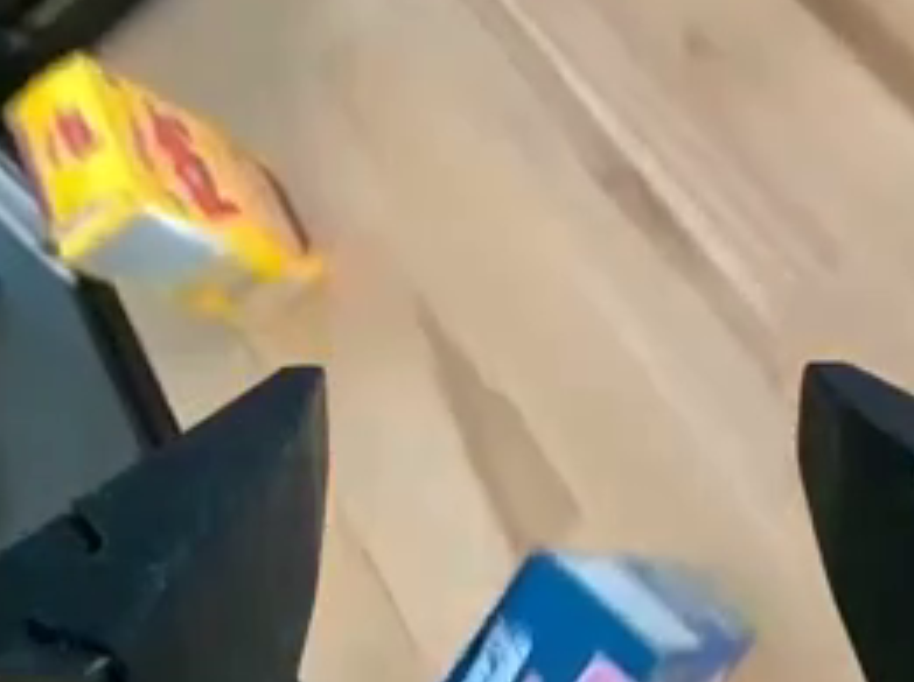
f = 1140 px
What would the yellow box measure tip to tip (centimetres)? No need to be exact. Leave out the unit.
13

